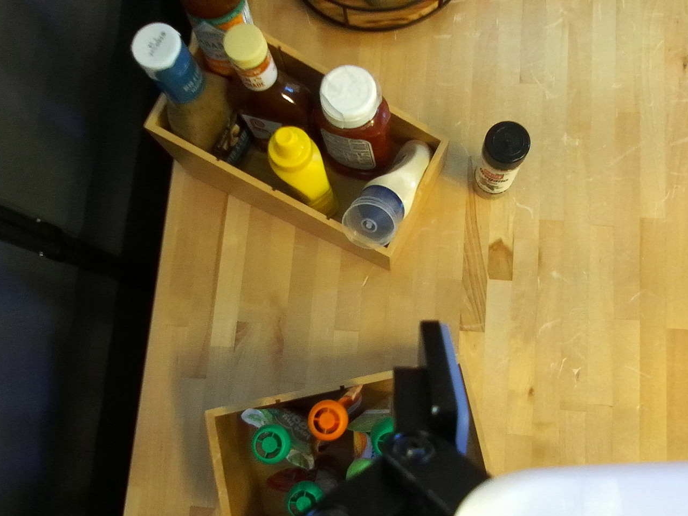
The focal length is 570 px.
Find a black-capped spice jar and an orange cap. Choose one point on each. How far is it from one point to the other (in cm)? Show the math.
Black-capped spice jar: pixel (505, 144), depth ≈ 55.5 cm
Orange cap: pixel (329, 417), depth ≈ 45.8 cm
Gap in the image plane ≈ 29.7 cm
Depth gap = 55.5 - 45.8 = 9.7 cm
Total distance = sqrt(gap in the image plane^2 + depth gap^2) = sqrt(29.7^2 + 9.7^2) = 31.2 cm
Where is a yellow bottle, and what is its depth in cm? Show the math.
Pixel: (296, 162)
Opposite edges: (289, 184), (321, 158)
Apparent span = sqrt((321 - 289)^2 + (184 - 158)^2) = 41 px
Physical span ≈ 3.9 cm
Distance = focal length * physical span / apparent span = 570 * 3.9 / 41 = 54.2 cm
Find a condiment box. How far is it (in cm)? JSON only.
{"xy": [250, 183], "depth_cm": 57.2}
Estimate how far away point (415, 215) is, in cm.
63.1
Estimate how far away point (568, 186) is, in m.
0.654
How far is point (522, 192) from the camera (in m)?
0.656
